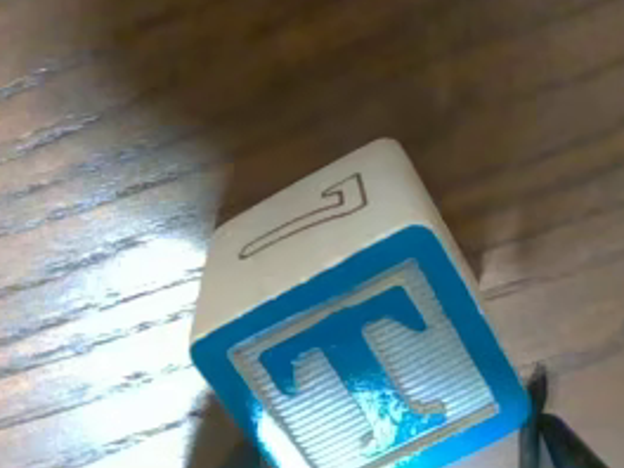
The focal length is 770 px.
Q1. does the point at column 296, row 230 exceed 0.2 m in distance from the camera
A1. no

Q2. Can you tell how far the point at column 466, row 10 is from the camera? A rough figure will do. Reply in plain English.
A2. Its depth is about 0.10 m.

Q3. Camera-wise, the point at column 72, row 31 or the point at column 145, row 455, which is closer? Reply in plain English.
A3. Looks like the point at column 72, row 31.

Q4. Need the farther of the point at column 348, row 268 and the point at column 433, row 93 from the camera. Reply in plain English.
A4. I'd go with the point at column 433, row 93.

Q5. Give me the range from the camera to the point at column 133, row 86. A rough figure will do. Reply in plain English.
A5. Somewhere near 0.10 m.

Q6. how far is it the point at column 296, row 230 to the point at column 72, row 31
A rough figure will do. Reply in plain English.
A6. Somewhere around 0.04 m.

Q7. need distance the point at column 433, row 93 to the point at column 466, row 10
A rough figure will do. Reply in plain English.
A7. Estimated: 0.01 m.

